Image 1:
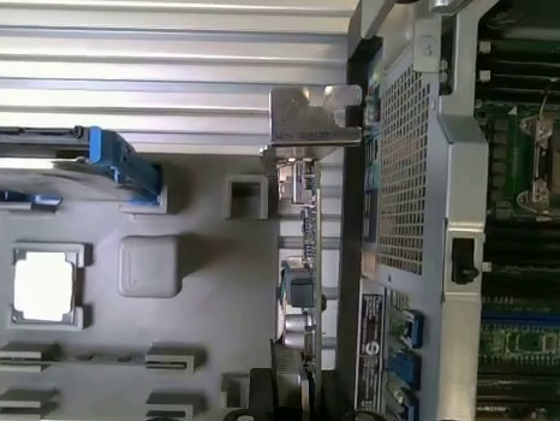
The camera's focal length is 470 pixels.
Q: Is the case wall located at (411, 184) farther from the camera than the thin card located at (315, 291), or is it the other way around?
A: the case wall
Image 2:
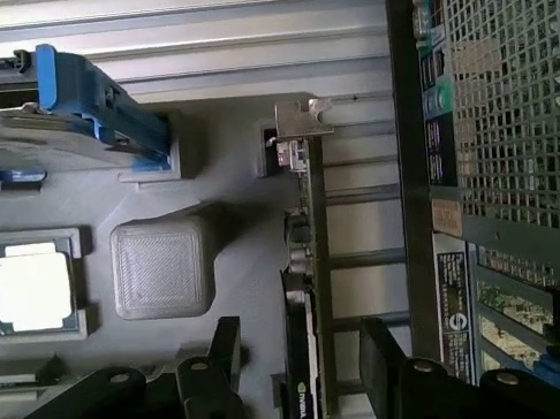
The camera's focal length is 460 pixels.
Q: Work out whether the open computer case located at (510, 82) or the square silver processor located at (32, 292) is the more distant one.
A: the square silver processor
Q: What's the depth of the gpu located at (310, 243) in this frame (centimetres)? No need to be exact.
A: 20 cm
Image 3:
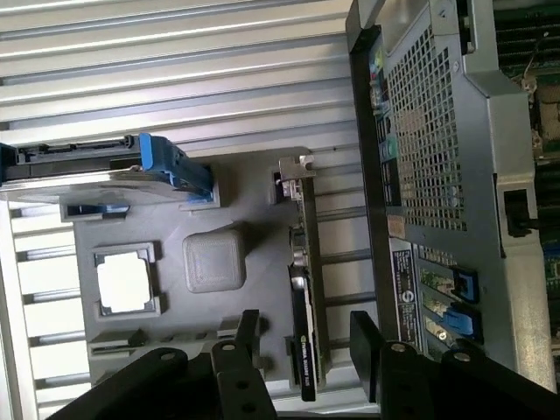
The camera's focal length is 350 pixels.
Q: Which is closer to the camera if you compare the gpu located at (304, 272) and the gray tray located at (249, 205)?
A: the gpu
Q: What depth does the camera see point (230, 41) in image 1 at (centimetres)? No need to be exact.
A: 37 cm
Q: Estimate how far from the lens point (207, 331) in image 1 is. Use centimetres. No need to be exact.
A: 35 cm
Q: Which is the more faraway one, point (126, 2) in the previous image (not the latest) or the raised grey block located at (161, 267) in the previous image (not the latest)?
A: point (126, 2) in the previous image (not the latest)
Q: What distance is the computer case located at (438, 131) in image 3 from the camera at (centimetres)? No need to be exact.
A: 19 cm
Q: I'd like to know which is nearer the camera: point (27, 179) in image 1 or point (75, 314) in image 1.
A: point (27, 179) in image 1
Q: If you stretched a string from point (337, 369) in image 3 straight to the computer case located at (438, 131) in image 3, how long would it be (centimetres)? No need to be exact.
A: 23 cm
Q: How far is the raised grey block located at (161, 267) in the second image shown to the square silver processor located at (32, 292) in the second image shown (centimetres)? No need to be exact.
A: 17 cm
